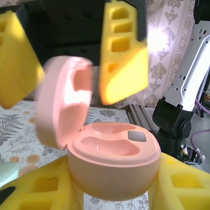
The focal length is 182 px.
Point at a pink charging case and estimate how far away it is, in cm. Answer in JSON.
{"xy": [113, 161], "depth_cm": 6.1}
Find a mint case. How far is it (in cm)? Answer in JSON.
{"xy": [1, 175], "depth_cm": 32.5}
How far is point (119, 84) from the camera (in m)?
0.10
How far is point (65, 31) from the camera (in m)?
0.15
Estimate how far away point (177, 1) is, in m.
0.64
